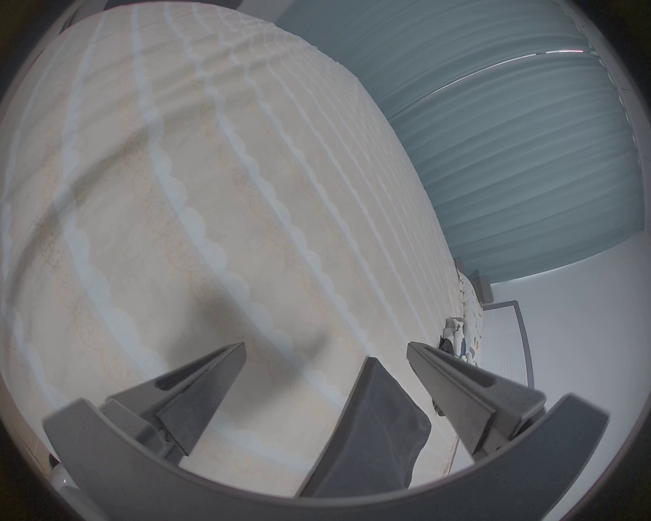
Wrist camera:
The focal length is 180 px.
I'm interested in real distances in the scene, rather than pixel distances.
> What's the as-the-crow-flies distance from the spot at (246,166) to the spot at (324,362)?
Roughly 20.4 centimetres in a straight line.
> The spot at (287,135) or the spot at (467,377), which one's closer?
The nearer one is the spot at (467,377).
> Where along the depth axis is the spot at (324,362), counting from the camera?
Around 15.8 centimetres.
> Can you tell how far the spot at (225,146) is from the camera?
Looks like 13.5 centimetres.
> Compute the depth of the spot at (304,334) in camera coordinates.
Roughly 15.1 centimetres from the viewpoint.
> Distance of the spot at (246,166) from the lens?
14.7 centimetres.
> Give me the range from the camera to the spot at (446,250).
It's about 93.1 centimetres away.
